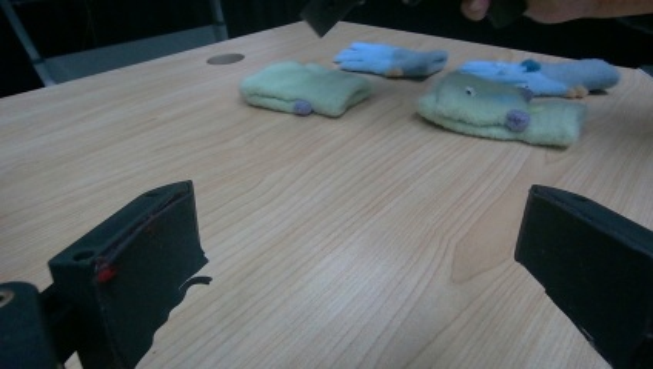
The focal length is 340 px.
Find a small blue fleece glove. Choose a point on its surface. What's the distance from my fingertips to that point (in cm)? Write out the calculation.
Where the fingertips would meet: at (354, 206), depth ≈ 11.4 cm
Small blue fleece glove: at (393, 62), depth ≈ 36.8 cm
Ahead = object depth - fingertip depth = 36.8 - 11.4 = 25.4 cm
Right of the fingertips ≈ 6.4 cm
Down from the fingertips ≈ -14.3 cm
Distance = √(ahead² + right² + down²) = √(25.4² + 6.4² + (-14.3)²) = 29.8 cm
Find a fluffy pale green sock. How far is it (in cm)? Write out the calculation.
Position in the image: (298, 88)
Edge pixels: (242, 83), (368, 94)
Span in the image = √((368 - 242)² + (94 - 83)²) = 126 px
Physical span ≈ 11.6 cm
Distance from the camera = focal length × physical span / span in the image = 340 × 11.6 / 126 = 31.3 cm
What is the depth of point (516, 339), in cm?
13.0
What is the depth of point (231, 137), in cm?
26.9
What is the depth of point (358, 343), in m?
0.13
